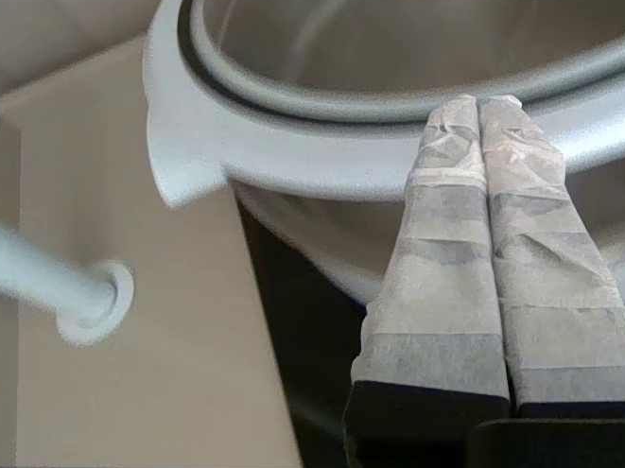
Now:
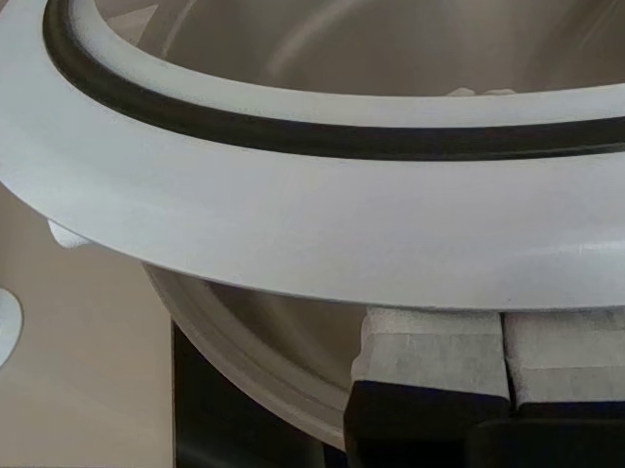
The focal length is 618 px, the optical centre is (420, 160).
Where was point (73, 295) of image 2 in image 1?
[167, 258]
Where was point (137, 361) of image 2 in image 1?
[228, 296]
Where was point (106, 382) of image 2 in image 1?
[208, 314]
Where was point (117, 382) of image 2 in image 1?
[216, 313]
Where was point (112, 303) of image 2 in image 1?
[200, 259]
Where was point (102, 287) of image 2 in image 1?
[189, 249]
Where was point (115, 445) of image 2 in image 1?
[225, 356]
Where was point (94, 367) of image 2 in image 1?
[196, 305]
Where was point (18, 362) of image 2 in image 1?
[137, 311]
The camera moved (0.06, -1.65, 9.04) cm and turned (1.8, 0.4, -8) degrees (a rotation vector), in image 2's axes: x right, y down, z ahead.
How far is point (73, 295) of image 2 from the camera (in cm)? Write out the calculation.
In image 1: (167, 258)
Lens distortion: small
Without the rotation = (167, 258) rotated by (-1.8, -0.4, 8) degrees = (148, 241)
Shift in x = 148 − 73 = 75 px
Pixels from centre = 148 − 420 = -272 px
Depth = (focal length × move right − pixels from centre × move ahead) ÷ shift = (618 × 0.06 − (-272) × 9.04) ÷ 75 = (37.08 − (-2458.88)) ÷ 75 = 2495.96 ÷ 75 = 33.3 cm
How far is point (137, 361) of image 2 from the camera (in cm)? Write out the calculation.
In image 1: (228, 296)
Lens distortion: small
Without the rotation = (228, 296) rotated by (-1.8, -0.4, 8) degrees = (203, 288)
Shift in y = 288 − 361 = -73 px
Pixels from centre = 288 − 160 = 128 px
Depth = (focal length × move down − pixels from centre × move ahead) ÷ shift = (618 × (-1.65) − 128 × 9.04) ÷ (-73) = (-1019.7 − 1157.12) ÷ (-73) = -2176.82 ÷ (-73) = 29.8 cm
